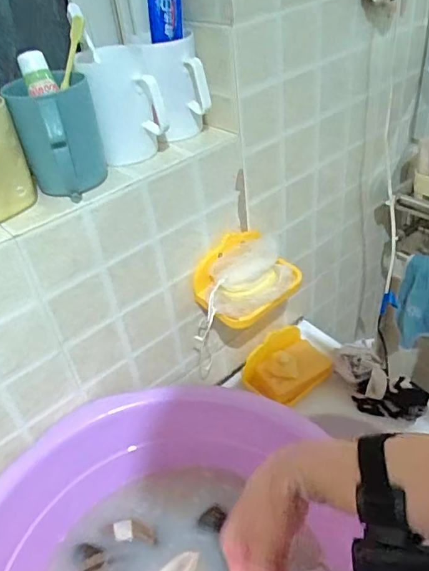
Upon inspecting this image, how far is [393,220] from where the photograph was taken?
849 mm

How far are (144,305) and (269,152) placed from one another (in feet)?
0.856

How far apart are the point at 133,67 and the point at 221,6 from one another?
0.384 ft

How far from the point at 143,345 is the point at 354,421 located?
0.345 metres

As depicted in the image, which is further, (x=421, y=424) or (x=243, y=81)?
(x=421, y=424)

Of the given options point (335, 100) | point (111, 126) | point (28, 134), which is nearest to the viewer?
point (28, 134)

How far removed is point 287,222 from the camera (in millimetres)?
728

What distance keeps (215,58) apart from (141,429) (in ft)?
1.490

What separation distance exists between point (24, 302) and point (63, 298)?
4.4 cm

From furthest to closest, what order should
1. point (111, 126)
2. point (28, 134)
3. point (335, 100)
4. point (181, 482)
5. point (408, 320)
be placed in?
point (408, 320) > point (335, 100) > point (181, 482) > point (111, 126) > point (28, 134)

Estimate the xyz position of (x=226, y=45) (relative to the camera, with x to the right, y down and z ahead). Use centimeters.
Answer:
(1.4, -26.9, 54.2)

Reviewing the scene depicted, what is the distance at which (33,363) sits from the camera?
0.536 metres

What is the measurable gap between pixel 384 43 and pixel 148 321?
1.704 feet

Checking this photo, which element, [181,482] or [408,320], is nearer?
[181,482]

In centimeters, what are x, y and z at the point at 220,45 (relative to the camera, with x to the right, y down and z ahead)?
(0.7, -27.2, 54.8)

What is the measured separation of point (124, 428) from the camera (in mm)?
599

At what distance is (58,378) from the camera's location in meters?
0.565

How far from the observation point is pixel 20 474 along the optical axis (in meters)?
0.551

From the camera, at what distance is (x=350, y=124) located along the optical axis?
73.1 cm

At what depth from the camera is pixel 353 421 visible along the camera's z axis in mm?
737

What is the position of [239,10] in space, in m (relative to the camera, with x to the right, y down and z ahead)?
(0.027, -0.296, 0.520)

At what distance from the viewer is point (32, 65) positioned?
49.5 centimetres
